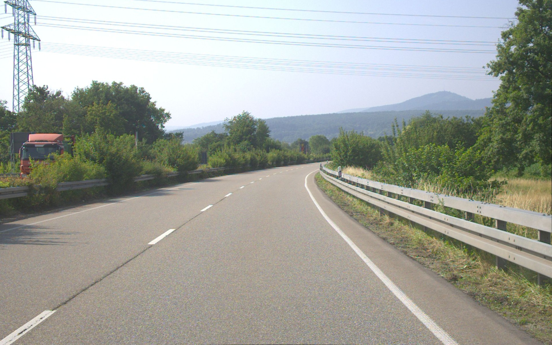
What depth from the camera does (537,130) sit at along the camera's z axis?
6285 centimetres

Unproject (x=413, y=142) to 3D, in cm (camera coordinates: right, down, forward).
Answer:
(738, -139, 5231)

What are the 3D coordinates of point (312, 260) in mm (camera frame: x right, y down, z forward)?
(613, 1433, 15621)

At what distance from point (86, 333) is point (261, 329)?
159 cm

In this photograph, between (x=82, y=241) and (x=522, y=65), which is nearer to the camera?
(x=82, y=241)

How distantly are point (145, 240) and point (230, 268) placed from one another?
211 inches

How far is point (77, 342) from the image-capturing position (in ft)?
27.7

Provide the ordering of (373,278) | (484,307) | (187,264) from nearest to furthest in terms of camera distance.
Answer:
(484,307)
(373,278)
(187,264)

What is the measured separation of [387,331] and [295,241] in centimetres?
1049

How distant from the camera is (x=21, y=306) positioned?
34.5ft

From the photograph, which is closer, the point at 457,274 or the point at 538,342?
the point at 538,342

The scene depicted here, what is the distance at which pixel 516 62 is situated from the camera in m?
64.8

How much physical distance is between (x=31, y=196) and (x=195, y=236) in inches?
426

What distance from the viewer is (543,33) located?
218 feet

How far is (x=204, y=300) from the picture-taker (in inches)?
433

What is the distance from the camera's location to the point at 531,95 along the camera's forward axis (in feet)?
212

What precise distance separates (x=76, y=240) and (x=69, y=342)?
439 inches

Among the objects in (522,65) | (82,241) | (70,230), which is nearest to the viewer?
(82,241)

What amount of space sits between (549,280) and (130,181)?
34.8 metres

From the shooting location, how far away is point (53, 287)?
12.1 m

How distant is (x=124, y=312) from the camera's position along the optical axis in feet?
33.2

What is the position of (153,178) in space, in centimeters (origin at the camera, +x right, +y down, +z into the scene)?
(-668, 51, 5480)

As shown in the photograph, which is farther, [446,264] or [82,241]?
[82,241]
